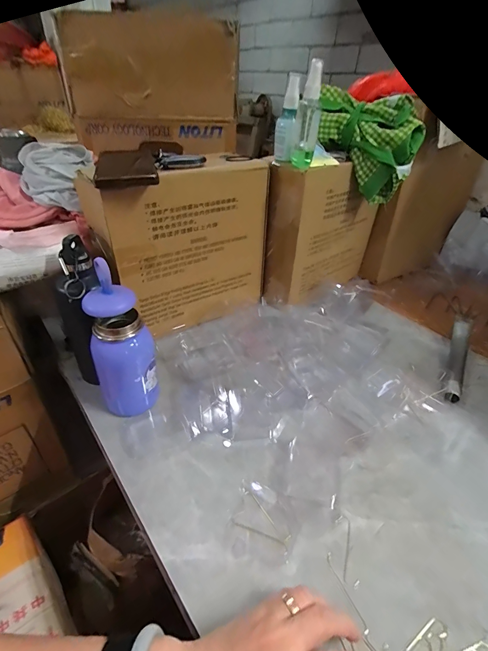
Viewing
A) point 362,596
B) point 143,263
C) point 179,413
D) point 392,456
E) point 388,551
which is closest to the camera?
point 362,596

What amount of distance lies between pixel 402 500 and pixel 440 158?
0.698 metres

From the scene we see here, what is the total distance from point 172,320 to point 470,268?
827mm

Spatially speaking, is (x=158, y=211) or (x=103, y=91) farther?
(x=103, y=91)

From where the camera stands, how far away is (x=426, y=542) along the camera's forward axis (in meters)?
0.346

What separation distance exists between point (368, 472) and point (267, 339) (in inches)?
10.61

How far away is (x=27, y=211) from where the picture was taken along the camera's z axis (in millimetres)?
579

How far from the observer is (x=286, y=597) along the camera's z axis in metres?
0.267

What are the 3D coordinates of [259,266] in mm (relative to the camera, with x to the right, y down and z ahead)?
(31, -119, 662)

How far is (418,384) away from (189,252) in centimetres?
42.4

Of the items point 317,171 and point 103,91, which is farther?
point 103,91

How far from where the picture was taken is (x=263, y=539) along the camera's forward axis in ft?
1.121

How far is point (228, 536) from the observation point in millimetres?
343

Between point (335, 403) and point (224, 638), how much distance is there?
0.995 feet

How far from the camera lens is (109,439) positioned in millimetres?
443

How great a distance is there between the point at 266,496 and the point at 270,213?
467mm

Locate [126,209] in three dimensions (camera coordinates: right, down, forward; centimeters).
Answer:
(-16.3, -16.1, 45.7)

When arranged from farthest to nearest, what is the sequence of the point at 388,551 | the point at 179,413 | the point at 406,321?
1. the point at 406,321
2. the point at 179,413
3. the point at 388,551

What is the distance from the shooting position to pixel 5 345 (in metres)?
0.492

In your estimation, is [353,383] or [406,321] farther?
[406,321]

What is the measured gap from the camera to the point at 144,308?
0.555 metres

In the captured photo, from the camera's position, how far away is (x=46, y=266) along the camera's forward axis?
0.432 metres

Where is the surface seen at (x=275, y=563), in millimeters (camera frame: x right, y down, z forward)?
(31, 235, 324)
